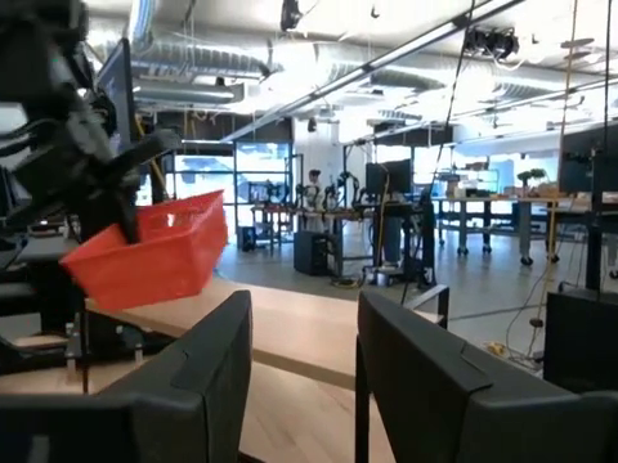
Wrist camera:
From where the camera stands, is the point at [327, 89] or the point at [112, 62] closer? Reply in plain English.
Going with the point at [112, 62].
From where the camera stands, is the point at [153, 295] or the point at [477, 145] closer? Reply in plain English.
Going with the point at [153, 295].
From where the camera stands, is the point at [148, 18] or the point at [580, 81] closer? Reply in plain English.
Going with the point at [148, 18].
